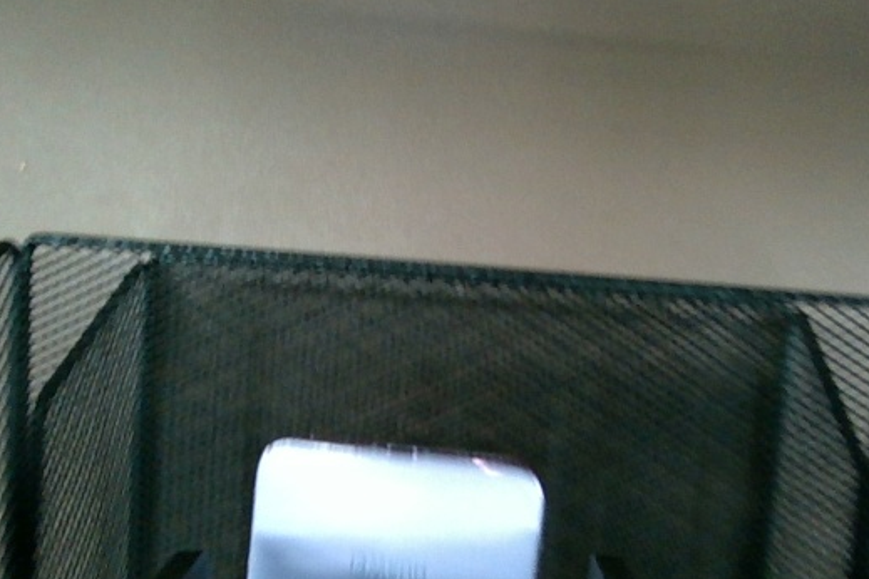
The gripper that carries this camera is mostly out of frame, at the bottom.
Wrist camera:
Q1. Find: distance between gripper tips and the phone near column 394, row 563.
A1. Around 0.005 m, I'd say.

